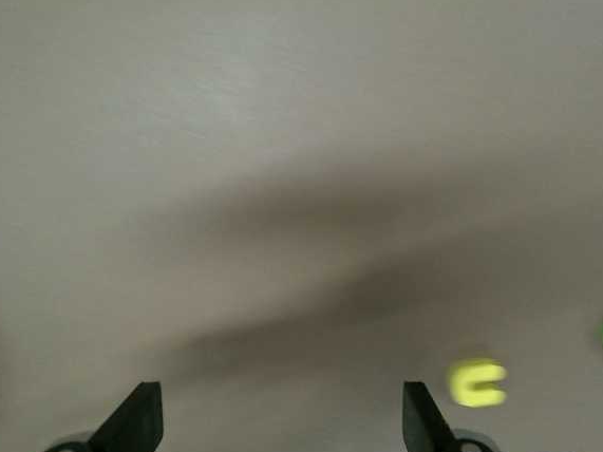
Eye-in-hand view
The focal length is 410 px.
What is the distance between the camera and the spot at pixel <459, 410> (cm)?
21.8
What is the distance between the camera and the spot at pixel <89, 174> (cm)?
18.7
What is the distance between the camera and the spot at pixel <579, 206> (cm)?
19.9
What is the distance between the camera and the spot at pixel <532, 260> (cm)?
20.4
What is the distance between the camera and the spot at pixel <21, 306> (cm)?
19.7
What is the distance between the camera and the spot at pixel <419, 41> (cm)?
18.2
